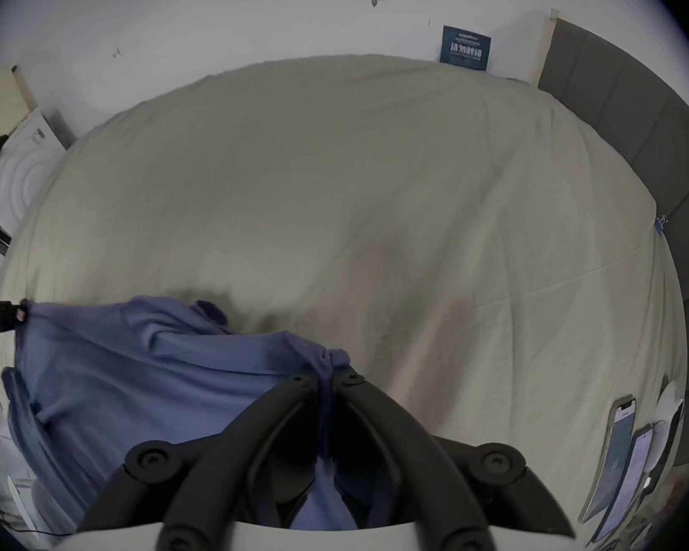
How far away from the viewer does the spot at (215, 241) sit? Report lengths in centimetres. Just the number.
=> 20.8
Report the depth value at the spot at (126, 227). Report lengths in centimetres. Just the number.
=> 22.3
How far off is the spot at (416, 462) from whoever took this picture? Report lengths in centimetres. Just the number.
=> 4.7
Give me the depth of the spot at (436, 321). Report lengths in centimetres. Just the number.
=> 17.4
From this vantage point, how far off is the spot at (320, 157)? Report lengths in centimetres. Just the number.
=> 25.3
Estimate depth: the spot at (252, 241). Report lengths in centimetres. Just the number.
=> 20.7
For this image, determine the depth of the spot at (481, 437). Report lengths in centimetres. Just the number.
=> 13.6
